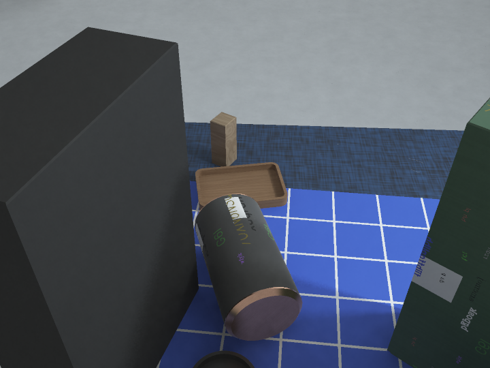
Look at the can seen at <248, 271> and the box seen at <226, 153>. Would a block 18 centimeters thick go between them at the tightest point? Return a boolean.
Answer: False
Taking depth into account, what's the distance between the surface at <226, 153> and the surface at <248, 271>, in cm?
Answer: 22 centimeters.
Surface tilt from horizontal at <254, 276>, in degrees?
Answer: 8 degrees.
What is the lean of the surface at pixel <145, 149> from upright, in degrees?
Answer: 0 degrees.
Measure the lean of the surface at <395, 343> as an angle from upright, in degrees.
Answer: 0 degrees.
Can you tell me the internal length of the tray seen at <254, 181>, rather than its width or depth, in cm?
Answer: 9 centimeters.
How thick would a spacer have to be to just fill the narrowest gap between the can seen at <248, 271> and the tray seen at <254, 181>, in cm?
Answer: 4 centimeters.
